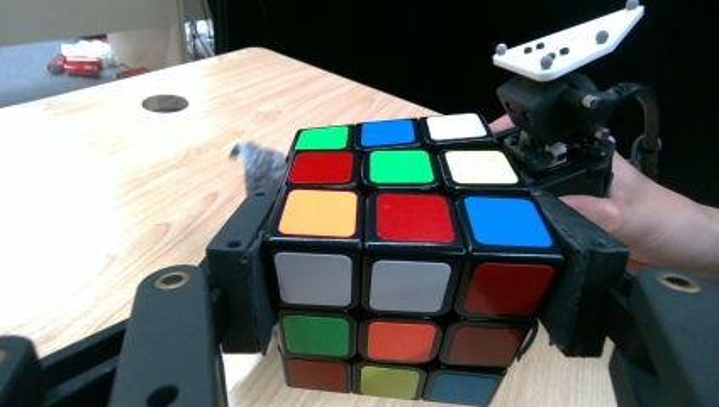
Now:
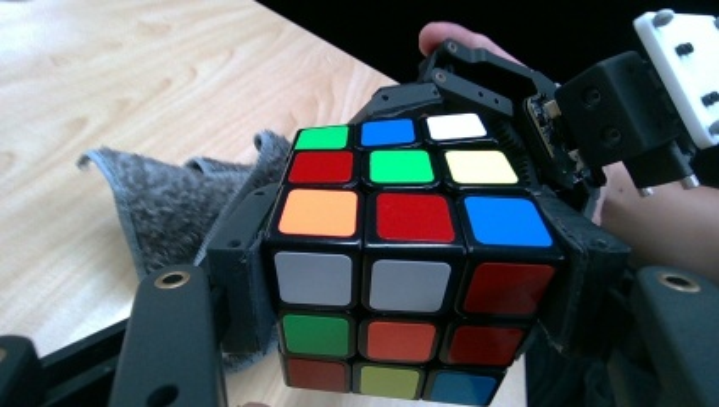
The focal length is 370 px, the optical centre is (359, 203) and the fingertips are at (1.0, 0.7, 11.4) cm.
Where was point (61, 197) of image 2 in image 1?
[198, 255]
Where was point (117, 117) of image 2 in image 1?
[239, 190]
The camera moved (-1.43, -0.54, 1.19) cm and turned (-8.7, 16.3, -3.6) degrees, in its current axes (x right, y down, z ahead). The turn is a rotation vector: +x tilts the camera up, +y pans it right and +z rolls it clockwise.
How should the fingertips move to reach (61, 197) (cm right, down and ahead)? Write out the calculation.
Same point in image 1: (198, 255)
Lens distortion: small, but the shift is too small to rely on once the turn is undone
Depth by eye ~ 20.6 cm
Right of the camera ~ -16.8 cm
Down from the camera ~ -0.3 cm
Offset = (right, down, depth) - fingertips = (-16.8, -0.3, 20.6) - (1.0, 0.7, 11.4) = (-17.8, -1.0, 9.2) cm
Between the fingers? no
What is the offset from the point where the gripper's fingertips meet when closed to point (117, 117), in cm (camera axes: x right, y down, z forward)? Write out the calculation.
Same point in image 1: (239, 190)
Lens distortion: small, but the shift is too small to rely on once the turn is undone
Depth by eye ~ 26.3 cm
Right of the camera ~ -17.4 cm
Down from the camera ~ -6.2 cm
Offset = (right, down, depth) - fingertips = (-17.4, -6.2, 26.3) - (1.0, 0.7, 11.4) = (-18.4, -6.9, 14.9) cm
Between the fingers? no
